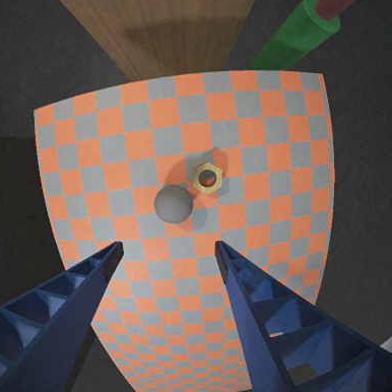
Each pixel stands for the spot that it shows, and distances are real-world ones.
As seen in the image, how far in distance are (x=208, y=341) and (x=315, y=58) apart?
1.70 m

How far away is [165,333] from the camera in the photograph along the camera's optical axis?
363 mm

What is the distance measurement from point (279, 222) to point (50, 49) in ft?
5.79

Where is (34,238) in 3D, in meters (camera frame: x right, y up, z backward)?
(-0.531, -0.160, -0.508)

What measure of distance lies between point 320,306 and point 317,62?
2.17 m

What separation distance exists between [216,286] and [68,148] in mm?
341

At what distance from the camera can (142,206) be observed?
0.29 m

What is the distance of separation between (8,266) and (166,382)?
0.57 metres

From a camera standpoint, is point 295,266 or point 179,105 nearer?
point 179,105

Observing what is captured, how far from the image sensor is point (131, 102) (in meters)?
0.26

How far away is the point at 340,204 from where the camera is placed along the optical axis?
1.32 m

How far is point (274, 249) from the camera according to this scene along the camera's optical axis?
1.060ft

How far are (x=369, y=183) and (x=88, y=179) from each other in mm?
1961

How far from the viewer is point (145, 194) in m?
0.29

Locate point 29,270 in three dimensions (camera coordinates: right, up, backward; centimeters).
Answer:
(-51.8, -26.0, -45.9)

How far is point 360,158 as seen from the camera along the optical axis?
1.24 metres

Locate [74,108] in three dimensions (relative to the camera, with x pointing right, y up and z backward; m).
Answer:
(-0.189, 0.134, -0.252)

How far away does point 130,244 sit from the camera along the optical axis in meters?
0.31

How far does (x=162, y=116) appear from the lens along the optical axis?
264mm
